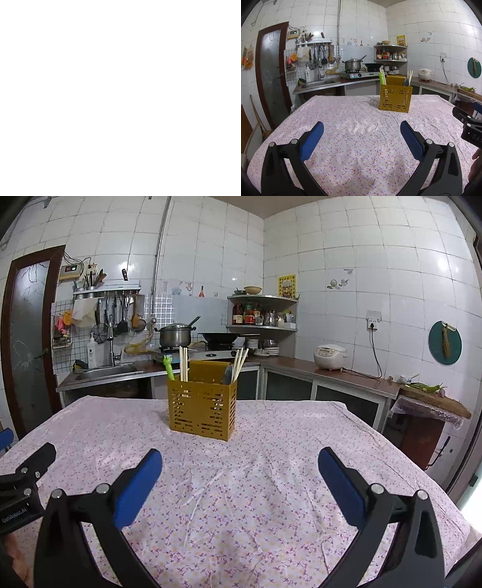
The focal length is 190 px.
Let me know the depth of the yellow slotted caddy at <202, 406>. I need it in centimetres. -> 41.7
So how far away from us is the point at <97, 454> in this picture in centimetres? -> 30.6
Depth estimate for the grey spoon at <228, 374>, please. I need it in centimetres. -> 45.2
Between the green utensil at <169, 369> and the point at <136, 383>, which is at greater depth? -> point at <136, 383>
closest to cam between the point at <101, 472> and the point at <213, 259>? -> point at <101, 472>
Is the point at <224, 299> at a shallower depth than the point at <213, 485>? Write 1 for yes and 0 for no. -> 0
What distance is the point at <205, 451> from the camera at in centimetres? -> 37.7
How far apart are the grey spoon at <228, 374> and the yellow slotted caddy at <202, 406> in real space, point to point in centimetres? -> 9.8
